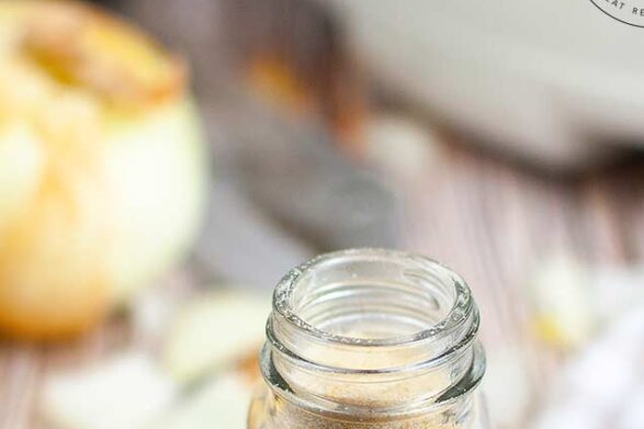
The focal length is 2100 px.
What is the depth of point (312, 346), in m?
0.379
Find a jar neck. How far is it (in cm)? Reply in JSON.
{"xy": [372, 336], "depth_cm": 40.2}
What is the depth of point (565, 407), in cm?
50.2
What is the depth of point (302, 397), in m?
0.378
